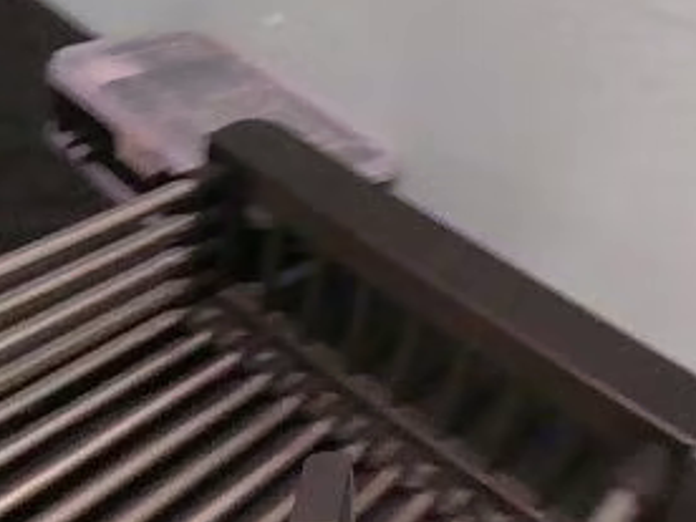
From the viewpoint of this photo, the surface at (498,477) is 36 cm away.
Between the surface at (139,69) and the surface at (495,366), the one that lies farther from the camera is the surface at (139,69).
The surface at (218,409) sits 38 cm from the camera.
The surface at (450,129) has a depth from the camera of 45 cm.
Relative to the camera, the surface at (513,170) sits at a depth of 43 cm.
Looking through the camera, the surface at (230,172) is about 39 cm away.
